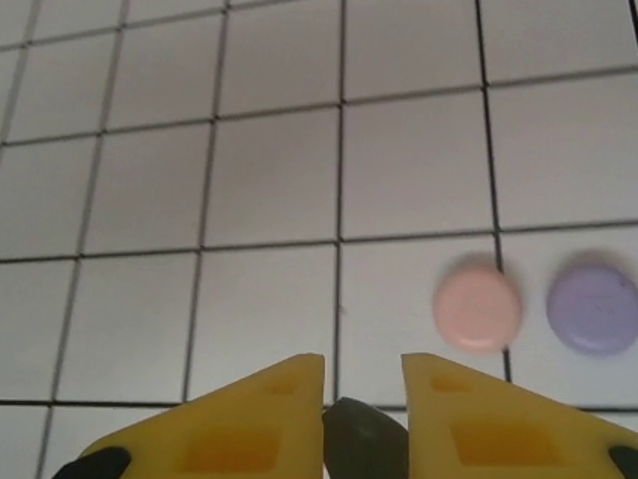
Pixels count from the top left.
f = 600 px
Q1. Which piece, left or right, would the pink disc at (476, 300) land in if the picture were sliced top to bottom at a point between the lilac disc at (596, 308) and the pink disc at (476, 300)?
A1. left

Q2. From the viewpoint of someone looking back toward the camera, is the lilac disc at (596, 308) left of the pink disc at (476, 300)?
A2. yes

